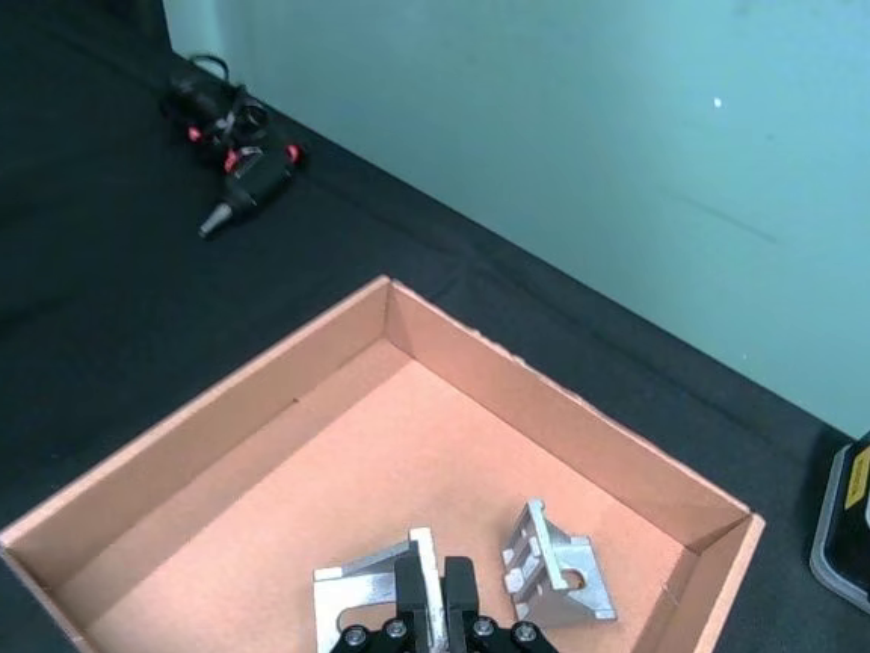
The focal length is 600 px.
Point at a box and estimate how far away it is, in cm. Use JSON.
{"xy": [384, 422], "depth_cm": 29.3}
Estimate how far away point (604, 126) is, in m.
0.601
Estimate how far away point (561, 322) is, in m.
0.360
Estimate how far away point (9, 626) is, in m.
0.213
